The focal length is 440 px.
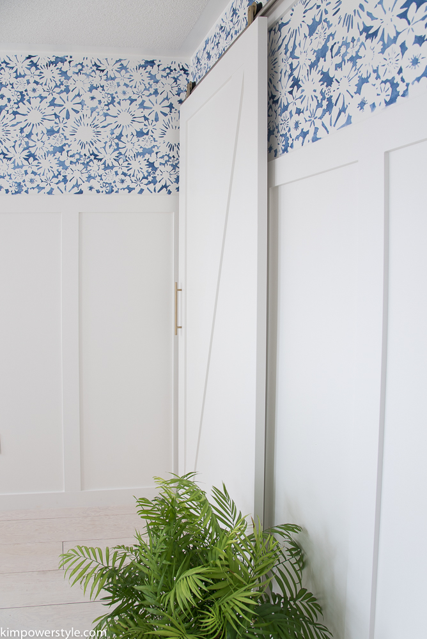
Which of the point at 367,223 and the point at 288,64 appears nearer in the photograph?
the point at 367,223

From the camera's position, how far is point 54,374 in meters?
2.55

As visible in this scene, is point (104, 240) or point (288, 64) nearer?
point (288, 64)

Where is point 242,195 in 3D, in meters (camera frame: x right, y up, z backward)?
(0.10, 0.45, -1.60)

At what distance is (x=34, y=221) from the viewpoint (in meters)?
2.47

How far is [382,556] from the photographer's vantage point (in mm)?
1006

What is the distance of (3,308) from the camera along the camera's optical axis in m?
2.50

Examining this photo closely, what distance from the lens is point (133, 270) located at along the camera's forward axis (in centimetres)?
256

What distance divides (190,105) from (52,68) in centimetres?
84

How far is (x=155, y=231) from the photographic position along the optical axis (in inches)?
101

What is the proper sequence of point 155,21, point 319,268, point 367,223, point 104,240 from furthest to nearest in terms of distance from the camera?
point 104,240 → point 155,21 → point 319,268 → point 367,223

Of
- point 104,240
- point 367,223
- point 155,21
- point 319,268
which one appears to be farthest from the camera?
point 104,240

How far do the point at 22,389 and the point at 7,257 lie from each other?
751 mm

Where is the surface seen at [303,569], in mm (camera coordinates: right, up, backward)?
(270, -748, -1328)

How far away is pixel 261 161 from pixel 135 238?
1.23 meters

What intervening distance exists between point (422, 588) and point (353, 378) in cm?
46

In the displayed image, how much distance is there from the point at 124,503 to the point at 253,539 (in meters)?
1.57

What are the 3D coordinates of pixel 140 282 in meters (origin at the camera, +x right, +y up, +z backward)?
(-0.42, 0.22, -2.57)

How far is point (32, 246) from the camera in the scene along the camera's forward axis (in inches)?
97.9

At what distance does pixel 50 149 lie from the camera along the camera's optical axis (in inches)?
96.7

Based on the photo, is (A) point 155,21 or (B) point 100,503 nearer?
(A) point 155,21

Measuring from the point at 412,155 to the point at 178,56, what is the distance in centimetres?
201

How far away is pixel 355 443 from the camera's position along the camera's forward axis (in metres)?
1.08
